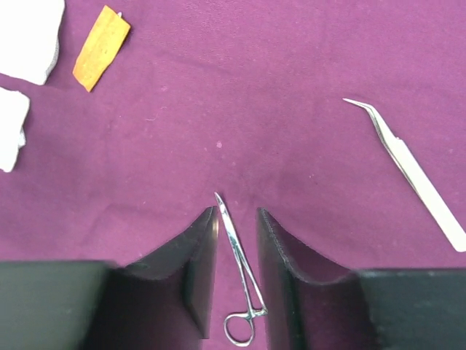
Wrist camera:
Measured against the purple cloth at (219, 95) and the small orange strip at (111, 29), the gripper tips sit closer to the purple cloth.
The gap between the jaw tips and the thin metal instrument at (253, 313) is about 0.11 m.
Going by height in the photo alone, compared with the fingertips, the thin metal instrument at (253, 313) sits lower.
